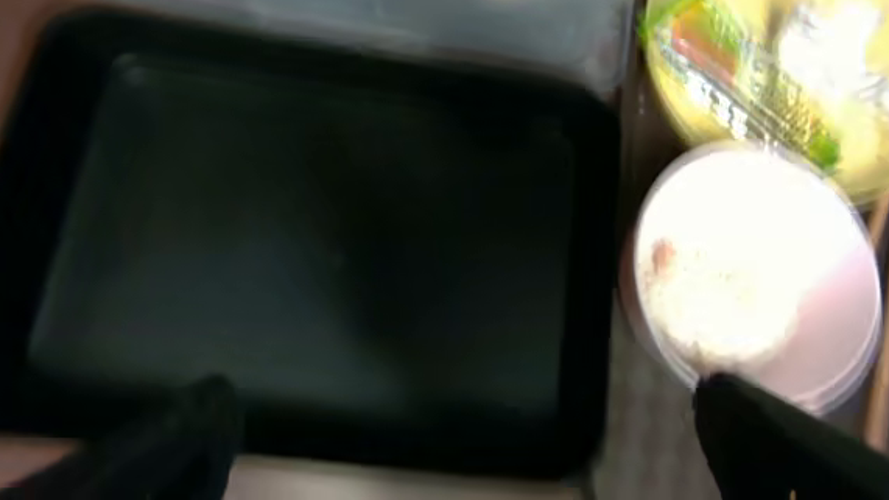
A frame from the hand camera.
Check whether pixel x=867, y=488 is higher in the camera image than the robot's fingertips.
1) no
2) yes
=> 1
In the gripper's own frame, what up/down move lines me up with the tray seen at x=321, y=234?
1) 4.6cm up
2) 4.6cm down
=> 2
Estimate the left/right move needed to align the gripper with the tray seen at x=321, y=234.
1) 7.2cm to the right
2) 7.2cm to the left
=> 2
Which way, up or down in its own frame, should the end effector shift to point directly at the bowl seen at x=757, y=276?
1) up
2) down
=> 2
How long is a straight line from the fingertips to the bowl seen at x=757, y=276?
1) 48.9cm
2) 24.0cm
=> 2
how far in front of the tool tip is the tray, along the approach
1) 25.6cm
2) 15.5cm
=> 2
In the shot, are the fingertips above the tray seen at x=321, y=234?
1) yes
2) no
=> 2
